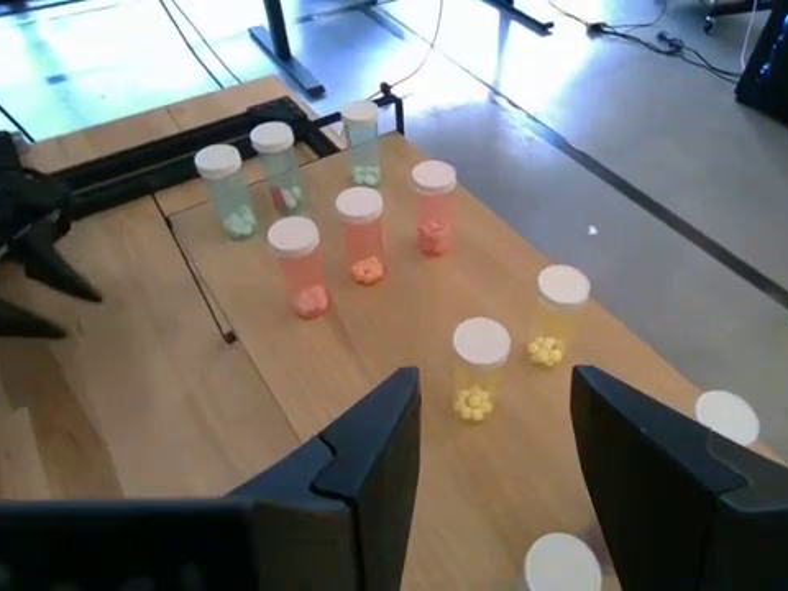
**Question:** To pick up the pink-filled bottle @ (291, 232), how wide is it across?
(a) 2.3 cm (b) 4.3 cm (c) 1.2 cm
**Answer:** a

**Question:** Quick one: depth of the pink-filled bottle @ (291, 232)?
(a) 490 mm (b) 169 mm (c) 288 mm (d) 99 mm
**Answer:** c

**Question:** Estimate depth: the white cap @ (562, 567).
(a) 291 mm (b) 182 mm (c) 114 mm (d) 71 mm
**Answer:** b

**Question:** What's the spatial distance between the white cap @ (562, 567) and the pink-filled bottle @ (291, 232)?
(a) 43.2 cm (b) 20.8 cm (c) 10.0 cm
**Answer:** b

